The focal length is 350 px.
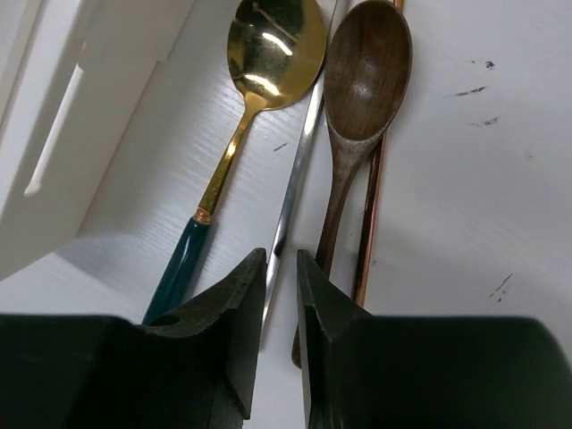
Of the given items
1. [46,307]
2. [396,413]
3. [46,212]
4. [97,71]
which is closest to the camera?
[396,413]

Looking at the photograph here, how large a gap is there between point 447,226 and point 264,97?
0.314 feet

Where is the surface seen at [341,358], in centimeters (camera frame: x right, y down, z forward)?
(0.5, 1.4, 3.4)

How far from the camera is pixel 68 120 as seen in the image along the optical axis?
12.4cm

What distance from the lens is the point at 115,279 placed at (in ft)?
0.593

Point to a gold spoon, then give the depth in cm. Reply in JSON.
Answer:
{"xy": [272, 40], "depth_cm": 13.6}

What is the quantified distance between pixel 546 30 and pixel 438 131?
0.169 ft

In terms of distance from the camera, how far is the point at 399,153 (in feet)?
0.484

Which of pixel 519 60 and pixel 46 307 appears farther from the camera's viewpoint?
pixel 46 307

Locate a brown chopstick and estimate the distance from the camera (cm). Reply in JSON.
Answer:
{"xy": [374, 206], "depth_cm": 15.3}

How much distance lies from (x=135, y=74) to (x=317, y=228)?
0.331 ft

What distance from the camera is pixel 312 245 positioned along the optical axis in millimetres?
163

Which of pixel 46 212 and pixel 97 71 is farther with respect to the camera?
pixel 46 212

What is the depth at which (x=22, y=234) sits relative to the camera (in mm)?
138

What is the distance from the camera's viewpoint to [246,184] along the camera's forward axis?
0.160 m

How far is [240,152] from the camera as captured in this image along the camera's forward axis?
15.6 centimetres

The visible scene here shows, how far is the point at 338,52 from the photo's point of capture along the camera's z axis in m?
0.129

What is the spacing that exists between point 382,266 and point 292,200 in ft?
0.167

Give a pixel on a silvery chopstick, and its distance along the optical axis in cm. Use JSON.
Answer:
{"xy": [304, 143], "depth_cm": 15.2}

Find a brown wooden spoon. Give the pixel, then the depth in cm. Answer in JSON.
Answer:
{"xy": [366, 63], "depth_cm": 12.5}

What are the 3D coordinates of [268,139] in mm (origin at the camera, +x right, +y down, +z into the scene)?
(-11, -31, 154)
